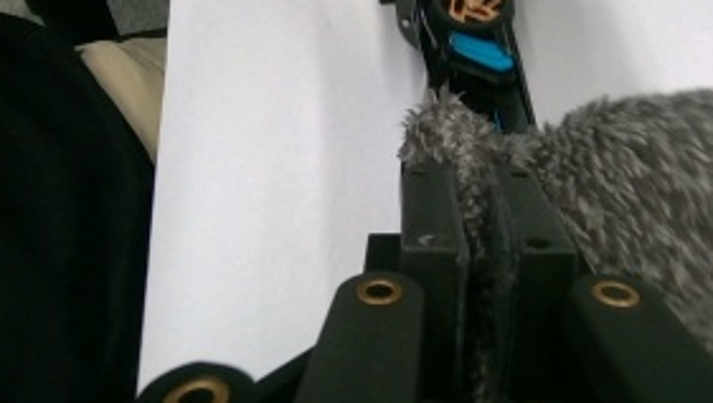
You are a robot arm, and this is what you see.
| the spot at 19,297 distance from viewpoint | 0.254 m. |
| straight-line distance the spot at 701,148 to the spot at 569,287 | 0.045 m. |
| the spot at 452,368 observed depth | 0.076 m. |
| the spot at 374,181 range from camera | 0.198 m. |
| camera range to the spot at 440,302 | 0.074 m. |
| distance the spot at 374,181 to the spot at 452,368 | 0.126 m. |
